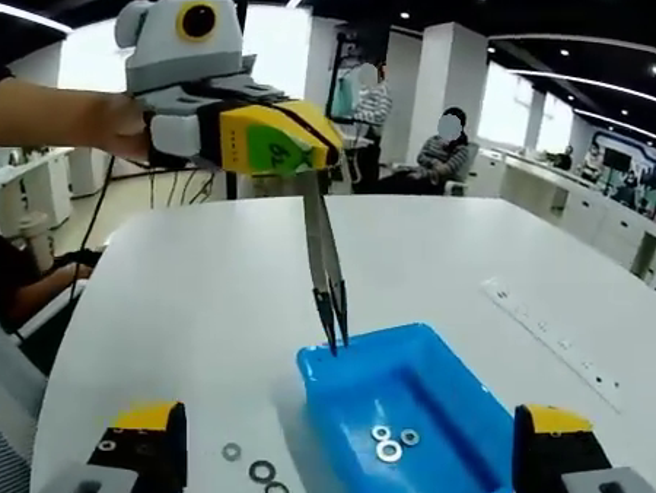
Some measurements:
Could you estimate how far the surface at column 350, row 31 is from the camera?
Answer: About 1.58 m
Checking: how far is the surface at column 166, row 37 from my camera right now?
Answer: About 0.13 m
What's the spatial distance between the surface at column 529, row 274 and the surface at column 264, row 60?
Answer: About 4.27 m
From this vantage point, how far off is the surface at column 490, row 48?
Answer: About 3.73 m
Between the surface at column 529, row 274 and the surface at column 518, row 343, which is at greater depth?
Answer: The surface at column 529, row 274
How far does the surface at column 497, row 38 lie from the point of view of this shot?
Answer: About 3.17 m
